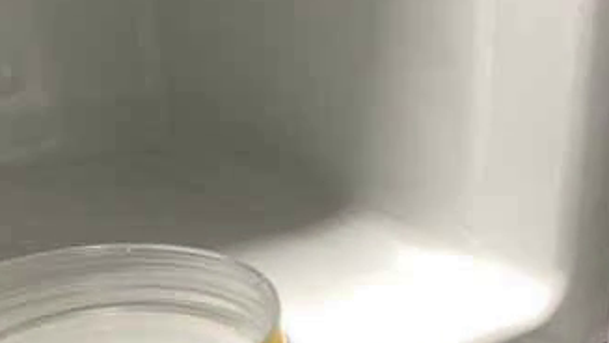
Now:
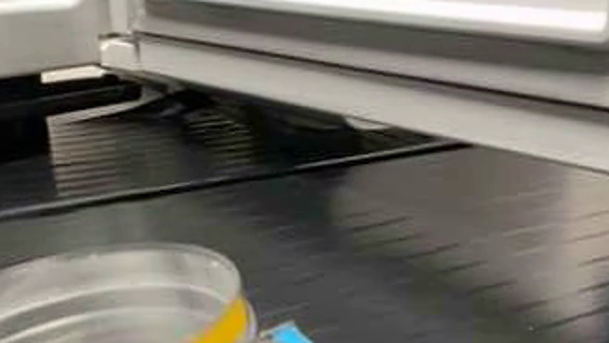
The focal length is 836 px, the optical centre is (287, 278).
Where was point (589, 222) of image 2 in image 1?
out of view
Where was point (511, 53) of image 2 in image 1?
out of view
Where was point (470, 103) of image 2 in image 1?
out of view
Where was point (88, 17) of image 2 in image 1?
[566, 334]
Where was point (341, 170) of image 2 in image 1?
out of view
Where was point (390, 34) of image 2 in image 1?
out of view
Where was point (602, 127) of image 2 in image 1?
out of view
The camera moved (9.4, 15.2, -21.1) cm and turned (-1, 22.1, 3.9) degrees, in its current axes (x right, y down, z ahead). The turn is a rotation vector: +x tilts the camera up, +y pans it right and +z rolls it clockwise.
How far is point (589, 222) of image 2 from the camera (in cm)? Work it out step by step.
In image 1: out of view, so can't triangulate
Estimated depth ≈ 32.8 cm
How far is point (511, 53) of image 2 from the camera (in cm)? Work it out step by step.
In image 1: out of view, so can't triangulate
Estimated depth ≈ 27.2 cm
